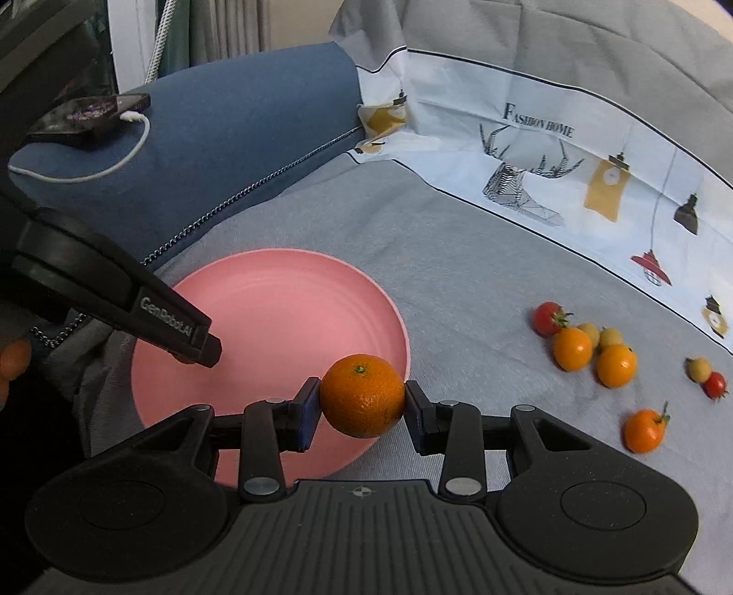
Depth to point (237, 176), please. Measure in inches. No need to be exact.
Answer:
13 inches or so.
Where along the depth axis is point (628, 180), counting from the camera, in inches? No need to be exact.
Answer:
Approximately 15 inches.
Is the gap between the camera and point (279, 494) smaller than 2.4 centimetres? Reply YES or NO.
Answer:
NO
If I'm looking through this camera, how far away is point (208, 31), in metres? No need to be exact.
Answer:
About 0.52 metres.
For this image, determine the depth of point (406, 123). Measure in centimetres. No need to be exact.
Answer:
It's about 51 centimetres away.
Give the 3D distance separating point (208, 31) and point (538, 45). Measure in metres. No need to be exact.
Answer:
Somewhere around 0.67 metres.
